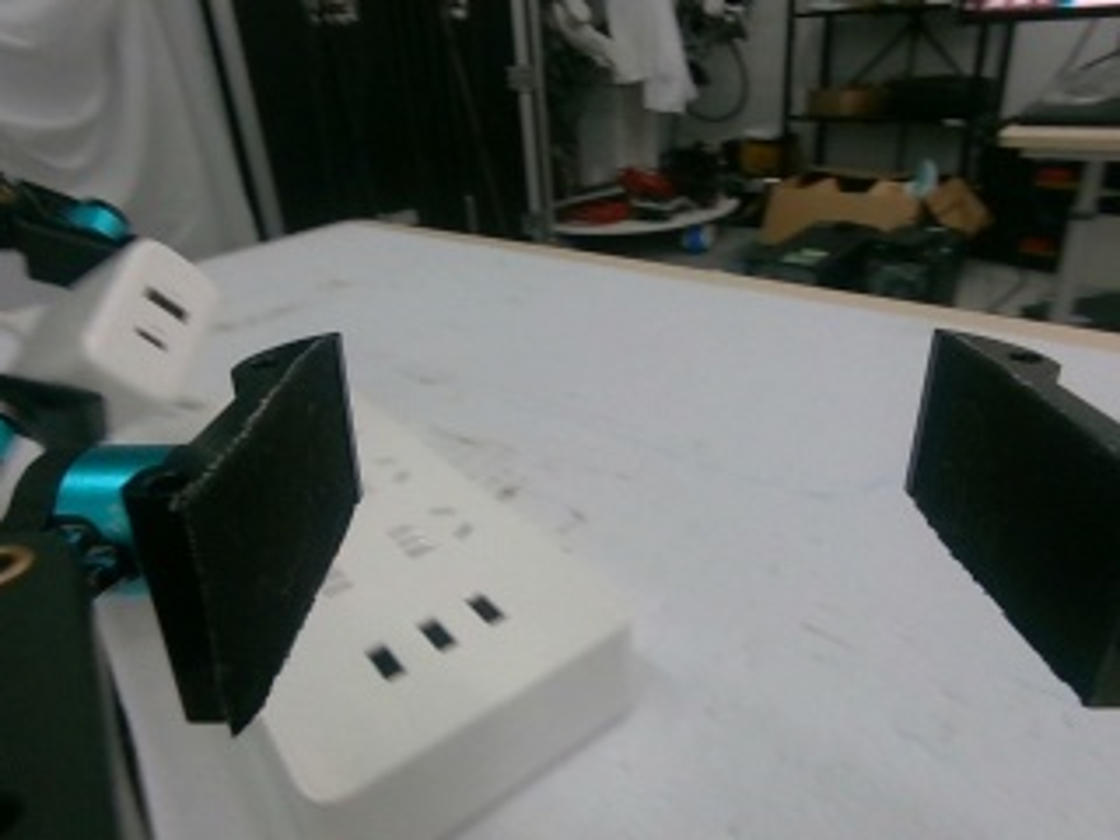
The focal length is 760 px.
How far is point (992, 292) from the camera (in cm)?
232.9
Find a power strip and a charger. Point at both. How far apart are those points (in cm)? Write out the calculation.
Power strip: at (456, 673), depth ≈ 17.6 cm
Charger: at (113, 341), depth ≈ 19.4 cm
Difference in the image plane ≈ 12.0 cm
Depth difference = 19.4 − 17.6 = 1.8 cm
Distance = √(difference in the image plane² + depth difference²) = √(12.0² + 1.8²) = 12.1 cm
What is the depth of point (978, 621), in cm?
22.1
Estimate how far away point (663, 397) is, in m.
0.363
